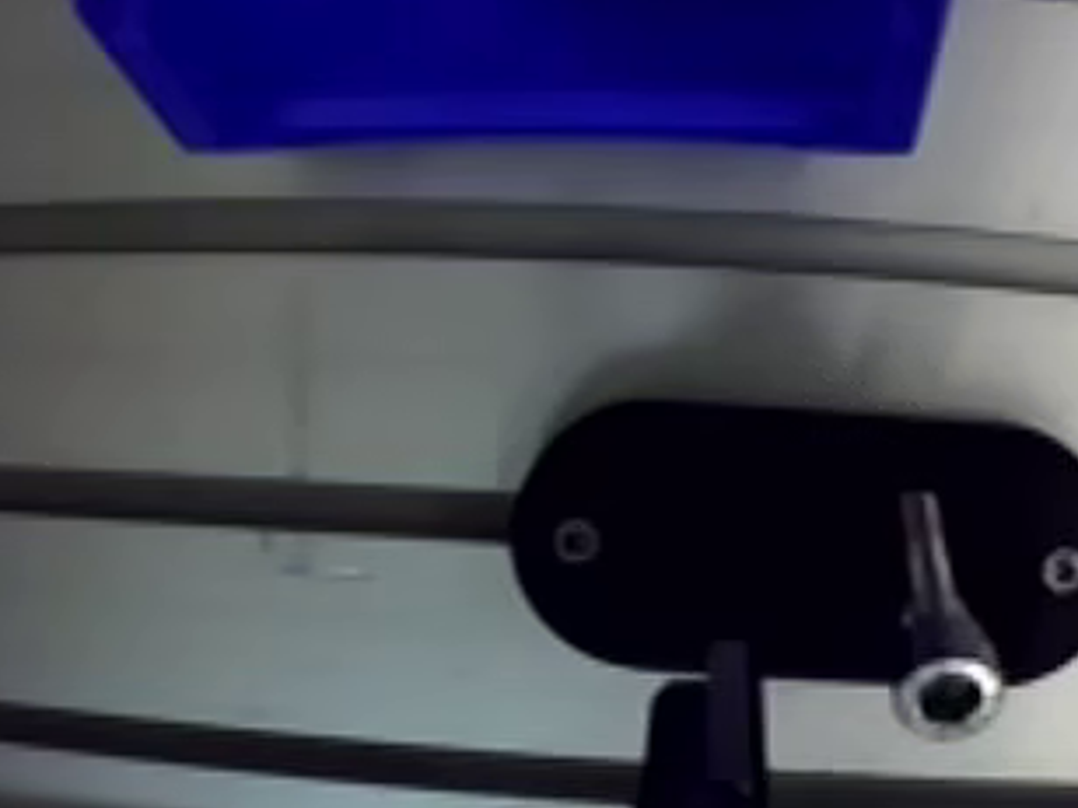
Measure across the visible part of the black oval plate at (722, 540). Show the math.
True span ≈ 4.3 cm
Edge pixels: (811, 675), (826, 413)
Span in pixels = √((826 - 811)² + (675 - 413)²) = 262 px
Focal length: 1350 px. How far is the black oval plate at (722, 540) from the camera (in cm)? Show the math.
Distance from the camera = focal length · true span / span in pixels = 1350 · 4.3 / 262 = 22.2 cm
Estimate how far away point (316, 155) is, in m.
0.214
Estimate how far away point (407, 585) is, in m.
0.236
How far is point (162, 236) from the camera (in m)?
0.222
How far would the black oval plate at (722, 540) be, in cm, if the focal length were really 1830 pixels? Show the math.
Distance from the camera = focal length · true span / span in pixels = 1830 · 4.3 / 262 = 30.0 cm
